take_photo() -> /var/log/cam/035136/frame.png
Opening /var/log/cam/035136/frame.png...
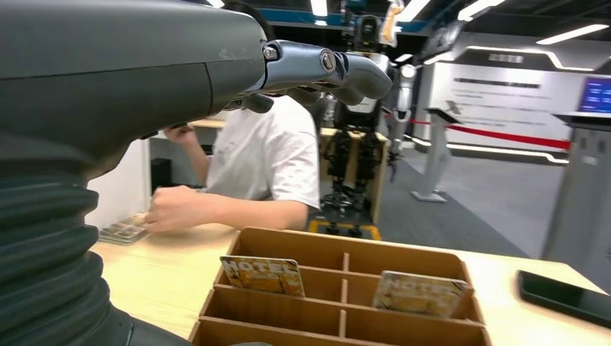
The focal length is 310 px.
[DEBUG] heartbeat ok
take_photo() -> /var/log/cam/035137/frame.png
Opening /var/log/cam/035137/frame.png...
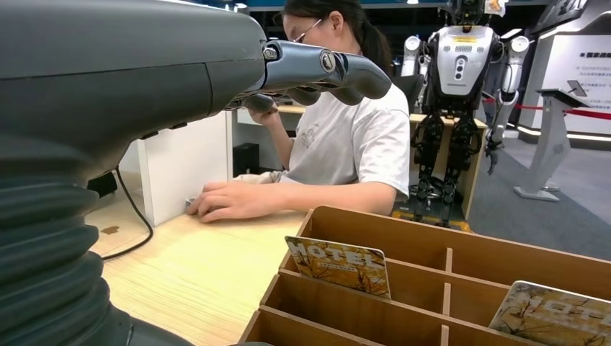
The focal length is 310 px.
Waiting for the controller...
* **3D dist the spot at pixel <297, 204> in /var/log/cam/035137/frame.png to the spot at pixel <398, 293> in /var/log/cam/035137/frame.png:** 0.35 metres
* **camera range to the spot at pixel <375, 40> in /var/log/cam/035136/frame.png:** 1.73 metres
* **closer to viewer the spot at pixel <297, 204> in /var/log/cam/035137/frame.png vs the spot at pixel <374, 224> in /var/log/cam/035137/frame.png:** the spot at pixel <374, 224> in /var/log/cam/035137/frame.png
